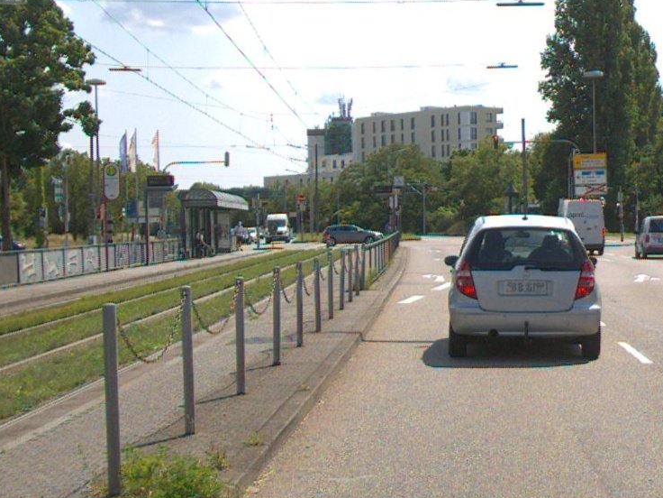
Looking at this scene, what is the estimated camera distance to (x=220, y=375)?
13.6m

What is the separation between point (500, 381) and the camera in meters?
14.0

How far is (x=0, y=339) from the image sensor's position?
2136 centimetres

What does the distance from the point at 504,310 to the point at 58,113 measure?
195 ft

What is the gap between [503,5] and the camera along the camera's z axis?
50.6 m

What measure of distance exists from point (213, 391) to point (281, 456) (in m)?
2.84

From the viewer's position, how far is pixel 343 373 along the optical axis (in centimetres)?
1440

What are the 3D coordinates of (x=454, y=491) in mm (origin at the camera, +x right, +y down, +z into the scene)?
(695, 1303, 8235)

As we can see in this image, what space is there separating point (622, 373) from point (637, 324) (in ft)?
25.3

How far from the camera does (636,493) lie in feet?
26.3

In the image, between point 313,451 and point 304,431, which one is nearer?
point 313,451

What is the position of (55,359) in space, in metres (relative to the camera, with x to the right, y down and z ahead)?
(-3.27, 1.26, 18.07)

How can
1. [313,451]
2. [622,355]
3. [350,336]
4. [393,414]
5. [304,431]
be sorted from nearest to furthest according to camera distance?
[313,451]
[304,431]
[393,414]
[622,355]
[350,336]

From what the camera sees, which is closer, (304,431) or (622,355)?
(304,431)

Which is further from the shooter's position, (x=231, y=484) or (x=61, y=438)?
(x=61, y=438)

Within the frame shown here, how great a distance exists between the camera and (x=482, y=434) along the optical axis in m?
10.3

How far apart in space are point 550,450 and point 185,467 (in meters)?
2.99

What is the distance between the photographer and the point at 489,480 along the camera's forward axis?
28.1ft

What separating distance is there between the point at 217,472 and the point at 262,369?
247 inches

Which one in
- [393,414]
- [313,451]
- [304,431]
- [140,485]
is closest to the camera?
[140,485]

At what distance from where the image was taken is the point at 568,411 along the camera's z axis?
11.5 metres

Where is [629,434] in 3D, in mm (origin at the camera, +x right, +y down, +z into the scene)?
(2131, 1276, 10306)

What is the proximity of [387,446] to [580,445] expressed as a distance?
1299 mm
